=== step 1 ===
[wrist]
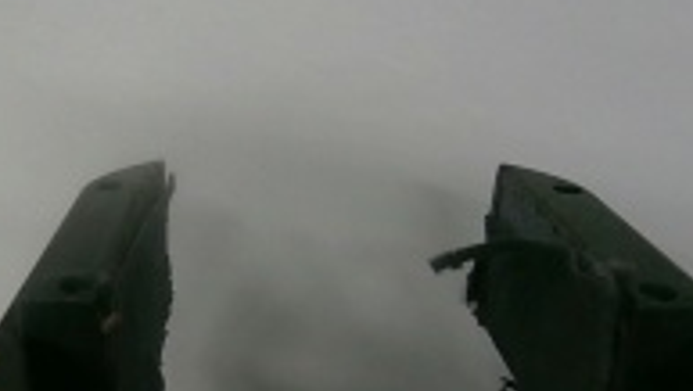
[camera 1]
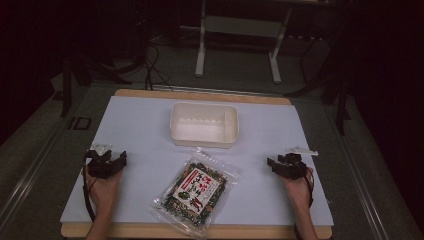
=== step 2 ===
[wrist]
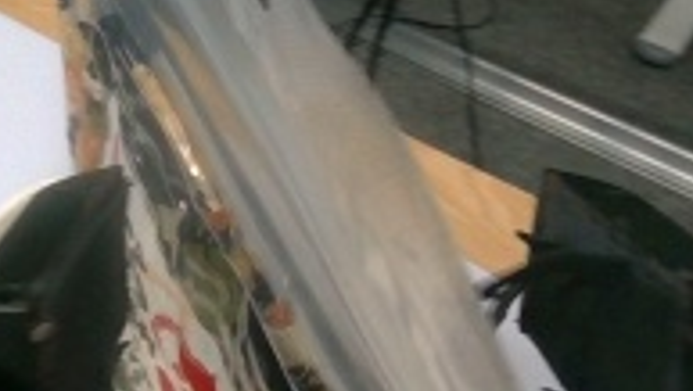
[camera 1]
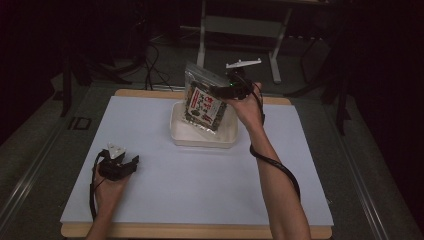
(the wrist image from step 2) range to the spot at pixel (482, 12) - 144.7 cm
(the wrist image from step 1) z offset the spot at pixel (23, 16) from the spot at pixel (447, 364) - 2.6 cm
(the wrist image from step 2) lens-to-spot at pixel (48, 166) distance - 39.1 cm
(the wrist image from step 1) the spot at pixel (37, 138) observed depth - 14.8 cm
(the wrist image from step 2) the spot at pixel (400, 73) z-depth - 135.2 cm
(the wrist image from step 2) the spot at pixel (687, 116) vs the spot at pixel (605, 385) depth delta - 121.5 cm
